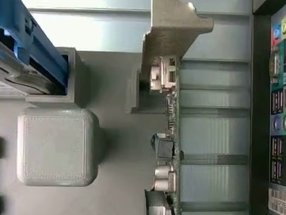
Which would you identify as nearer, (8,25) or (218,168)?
(8,25)

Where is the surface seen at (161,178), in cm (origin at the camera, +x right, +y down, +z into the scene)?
(0.9, 3.4, 14.6)

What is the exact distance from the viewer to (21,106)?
0.254 metres

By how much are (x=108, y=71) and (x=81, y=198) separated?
0.351 feet

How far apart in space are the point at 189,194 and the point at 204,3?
0.527 feet

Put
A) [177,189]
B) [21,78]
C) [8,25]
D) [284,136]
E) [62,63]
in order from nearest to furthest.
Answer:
[8,25] → [177,189] → [21,78] → [62,63] → [284,136]

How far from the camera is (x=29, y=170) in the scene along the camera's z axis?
0.374 ft

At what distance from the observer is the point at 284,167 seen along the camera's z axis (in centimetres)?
22.6

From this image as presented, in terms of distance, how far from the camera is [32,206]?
0.246 metres

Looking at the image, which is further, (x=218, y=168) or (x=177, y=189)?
(x=218, y=168)

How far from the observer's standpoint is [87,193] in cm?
24.9

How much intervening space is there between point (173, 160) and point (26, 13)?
8.8 centimetres

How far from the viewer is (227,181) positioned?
0.841ft

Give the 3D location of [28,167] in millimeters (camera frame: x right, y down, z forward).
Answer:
(-42, 22, 114)

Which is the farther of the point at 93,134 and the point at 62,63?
the point at 62,63

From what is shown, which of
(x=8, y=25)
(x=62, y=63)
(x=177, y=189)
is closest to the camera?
(x=8, y=25)

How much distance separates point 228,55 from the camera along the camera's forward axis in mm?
268

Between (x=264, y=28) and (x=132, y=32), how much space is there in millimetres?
107

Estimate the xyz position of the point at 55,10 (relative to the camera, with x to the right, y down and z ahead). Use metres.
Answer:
(-0.073, -0.080, 0.269)

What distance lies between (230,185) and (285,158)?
0.052 m

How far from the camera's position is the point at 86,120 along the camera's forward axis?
0.118 meters

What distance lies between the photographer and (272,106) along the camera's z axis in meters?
0.249
